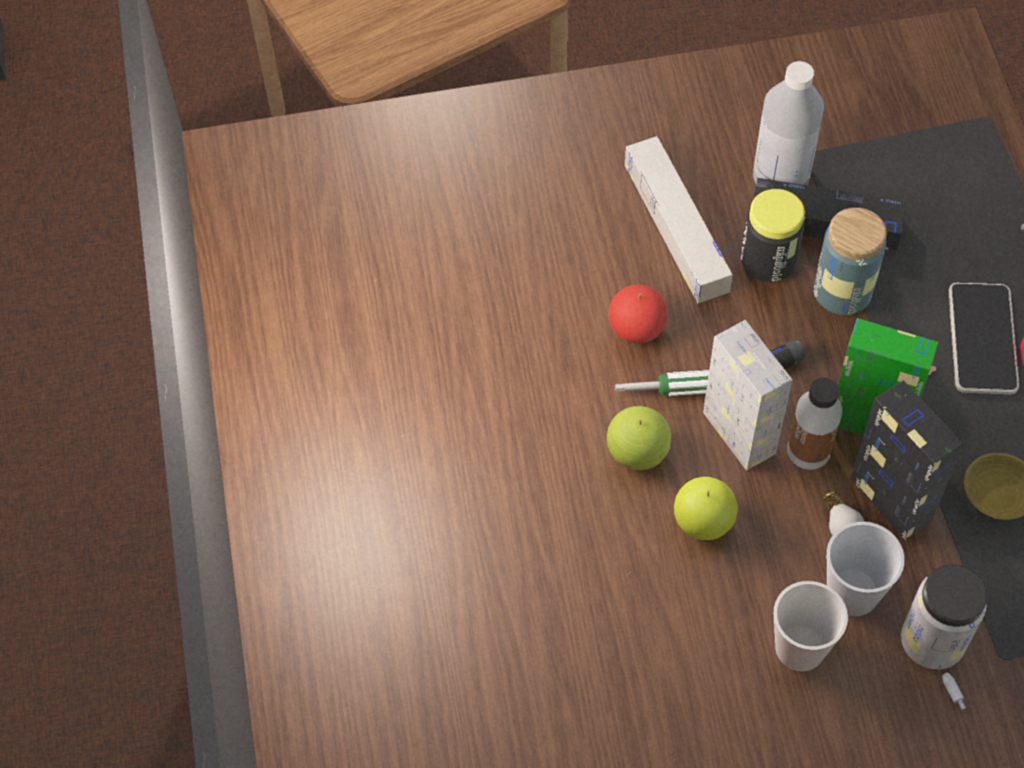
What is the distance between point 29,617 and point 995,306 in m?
1.642

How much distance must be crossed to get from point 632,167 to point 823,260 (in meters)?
0.275

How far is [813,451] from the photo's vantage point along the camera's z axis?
1.987m

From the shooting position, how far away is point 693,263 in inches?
83.20

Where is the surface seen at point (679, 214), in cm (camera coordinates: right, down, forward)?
(19.4, -19.7, 214.7)

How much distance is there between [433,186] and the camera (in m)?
2.221

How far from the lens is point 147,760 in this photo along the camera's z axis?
2844 millimetres

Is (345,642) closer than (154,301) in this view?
No

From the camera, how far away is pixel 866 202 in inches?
84.69

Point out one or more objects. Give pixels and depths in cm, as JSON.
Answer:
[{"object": "bottle", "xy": [815, 425], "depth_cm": 194.1}]

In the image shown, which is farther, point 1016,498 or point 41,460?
point 41,460

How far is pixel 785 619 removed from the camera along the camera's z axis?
1905 millimetres

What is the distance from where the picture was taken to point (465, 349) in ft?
6.913

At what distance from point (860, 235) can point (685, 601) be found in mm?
443

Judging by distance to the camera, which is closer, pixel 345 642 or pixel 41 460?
pixel 345 642

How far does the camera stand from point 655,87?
228.9 centimetres

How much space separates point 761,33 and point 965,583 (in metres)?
1.922

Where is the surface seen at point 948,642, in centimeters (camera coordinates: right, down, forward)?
(43.3, 25.6, 183.7)
